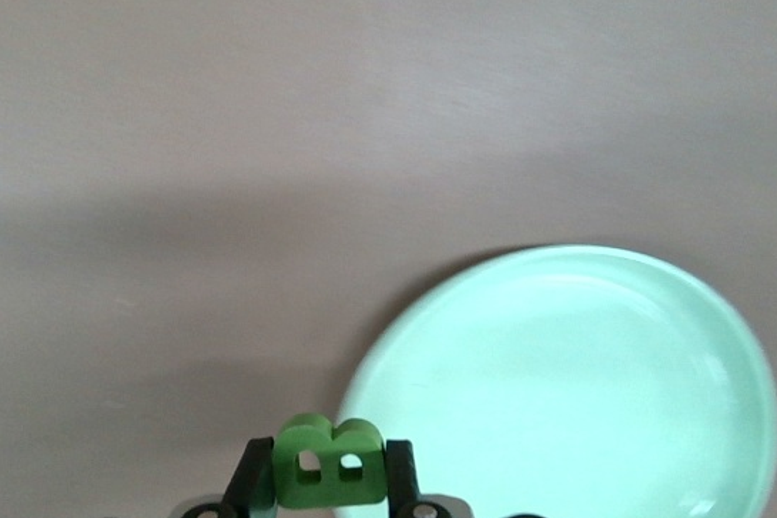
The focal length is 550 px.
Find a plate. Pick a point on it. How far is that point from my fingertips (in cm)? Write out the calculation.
Where the fingertips would meet: pixel (329, 468), depth ≈ 16.4 cm
Plate: pixel (582, 387), depth ≈ 25.9 cm
Ahead = object depth − fingertip depth = 25.9 − 16.4 = 9.5 cm
Right of the fingertips ≈ 11.3 cm
Down from the fingertips ≈ -0.3 cm
Total distance = √(ahead² + right² + down²) = √(9.5² + 11.3² + (-0.3)²) = 14.8 cm
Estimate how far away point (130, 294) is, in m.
0.243
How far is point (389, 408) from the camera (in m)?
0.253
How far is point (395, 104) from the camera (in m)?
0.235
